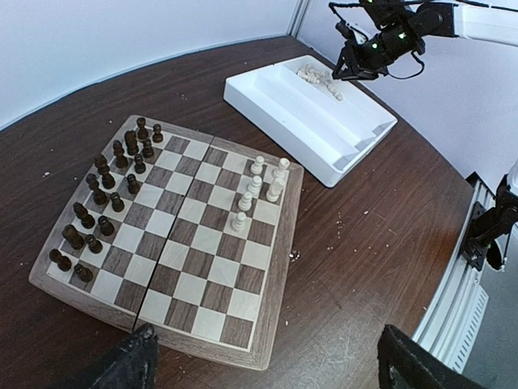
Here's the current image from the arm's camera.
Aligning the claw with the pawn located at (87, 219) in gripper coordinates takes 0.207 metres to the left and 0.039 metres down.
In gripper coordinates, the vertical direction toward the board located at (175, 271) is down.
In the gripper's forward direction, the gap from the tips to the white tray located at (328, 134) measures 0.430 metres.
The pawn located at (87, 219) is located 0.268 metres from the end effector's fingertips.
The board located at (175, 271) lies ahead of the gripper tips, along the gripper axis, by 0.158 metres.
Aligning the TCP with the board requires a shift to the left.
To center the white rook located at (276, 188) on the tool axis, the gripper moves 0.008 metres to the right and 0.039 metres down.
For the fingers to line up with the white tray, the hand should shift 0.107 metres to the right.
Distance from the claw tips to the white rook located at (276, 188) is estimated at 0.261 metres.
